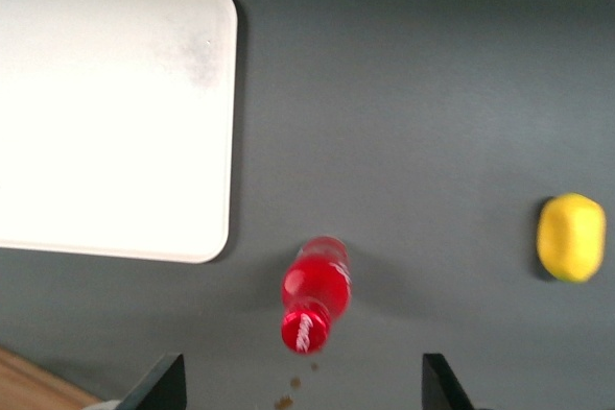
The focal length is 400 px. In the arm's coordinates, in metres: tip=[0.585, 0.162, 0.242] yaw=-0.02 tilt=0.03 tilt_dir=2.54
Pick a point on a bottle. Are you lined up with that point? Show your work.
Bottle: pixel (315, 283)
Spot straight below the gripper: (313, 294)
Gap right in the image ≈ 0.000 m
Gap up in the image ≈ 0.000 m
Image right, in the arm's axes = (cos(yaw), sin(yaw)) = (cos(-0.02), sin(-0.02)) = (1.000, -0.020)
Image up, in the arm's axes = (-sin(yaw), cos(yaw)) = (0.020, 1.000)
Move = gap right × image right + gap up × image up = 0.000 × (1.000, -0.020) + 0.000 × (0.020, 1.000) = (0.000, 0.000) m
Goal = tip + move = (0.585, 0.162) + (0.000, 0.000) = (0.585, 0.162) m
Distance to move = √(0.000² + 0.000²) = 0.000 m
Lined up (within 0.02 m)? 0.000 < 0.02, so yes
